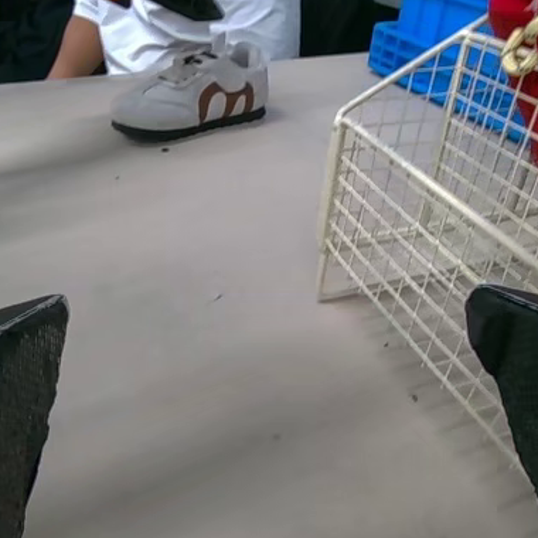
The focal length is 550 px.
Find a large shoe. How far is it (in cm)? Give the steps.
Position in the image: (211, 91)
Endpoints: (112, 113), (267, 76)
Size in the image = sqrt((267 - 112)^2 + (113 - 76)^2) = 159 px
Actual size ≈ 14.8 cm
Depth = focal length * actual size / size in the image = 550 * 14.8 / 159 = 51.2 cm
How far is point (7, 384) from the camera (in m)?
0.075
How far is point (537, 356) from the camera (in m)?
0.082
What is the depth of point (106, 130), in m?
0.508
